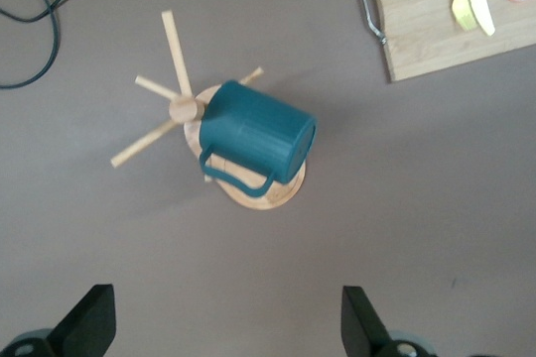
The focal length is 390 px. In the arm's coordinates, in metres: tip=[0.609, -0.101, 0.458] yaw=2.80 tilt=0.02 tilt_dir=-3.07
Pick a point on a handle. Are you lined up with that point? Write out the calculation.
Handle: at (221, 175)
Going straight down, the gripper lands at: (241, 180)
Error right in the picture: about -0.016 m
Error up in the picture: about 0.034 m
Picture right, in the arm's axes = (cos(yaw), sin(yaw)) = (cos(2.80), sin(2.80)) = (-0.942, 0.335)
Picture up, in the arm's axes = (-sin(yaw), cos(yaw)) = (-0.335, -0.942)
Move = error right * picture right + error up * picture up = -0.016 * (-0.942, 0.335) + 0.034 * (-0.335, -0.942) = (0.004, -0.037) m
New position = tip + move = (0.609, -0.101) + (0.004, -0.037) = (0.613, -0.138) m
Distance to move = sqrt(0.004^2 + (-0.037)^2) = 0.037 m
Lined up (within 0.02 m)? 0.037 >= 0.02, so no
